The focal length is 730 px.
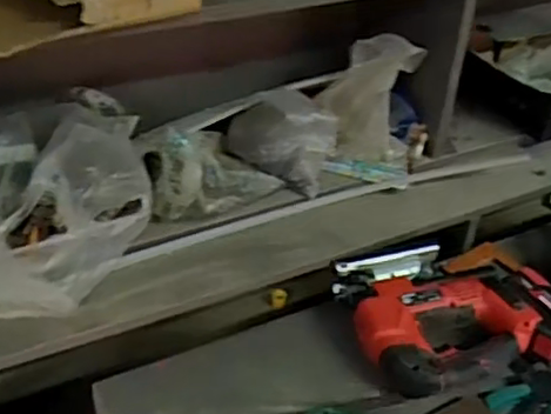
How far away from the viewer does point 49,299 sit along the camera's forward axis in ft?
2.902

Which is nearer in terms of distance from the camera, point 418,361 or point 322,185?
point 418,361

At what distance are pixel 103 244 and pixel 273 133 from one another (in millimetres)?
295

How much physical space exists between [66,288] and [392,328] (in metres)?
0.417

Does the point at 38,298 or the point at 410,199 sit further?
the point at 410,199

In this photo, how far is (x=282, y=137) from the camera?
107.3 centimetres

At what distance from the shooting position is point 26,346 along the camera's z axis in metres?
0.877

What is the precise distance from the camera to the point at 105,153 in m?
0.978

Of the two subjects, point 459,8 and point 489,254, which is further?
point 489,254

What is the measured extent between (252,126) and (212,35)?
0.186 metres

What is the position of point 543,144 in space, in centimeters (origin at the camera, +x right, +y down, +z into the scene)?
(46.5, -10.9, 126.1)

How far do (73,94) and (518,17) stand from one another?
1.064 m

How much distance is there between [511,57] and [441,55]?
365 millimetres

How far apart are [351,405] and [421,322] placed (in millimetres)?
151

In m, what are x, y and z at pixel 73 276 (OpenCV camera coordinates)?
(-0.251, 0.087, 0.909)

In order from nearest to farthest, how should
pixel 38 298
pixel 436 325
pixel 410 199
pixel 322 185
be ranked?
1. pixel 38 298
2. pixel 436 325
3. pixel 322 185
4. pixel 410 199

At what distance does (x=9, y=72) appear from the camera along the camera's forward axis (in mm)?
1056

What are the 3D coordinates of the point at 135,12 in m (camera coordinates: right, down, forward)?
(-0.148, -0.207, 0.777)

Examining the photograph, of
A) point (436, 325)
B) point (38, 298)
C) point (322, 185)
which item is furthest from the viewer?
point (322, 185)

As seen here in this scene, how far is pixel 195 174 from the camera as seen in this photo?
0.967 m

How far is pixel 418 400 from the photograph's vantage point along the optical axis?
36.10 inches

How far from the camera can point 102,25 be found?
762 millimetres

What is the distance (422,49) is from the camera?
1069 millimetres
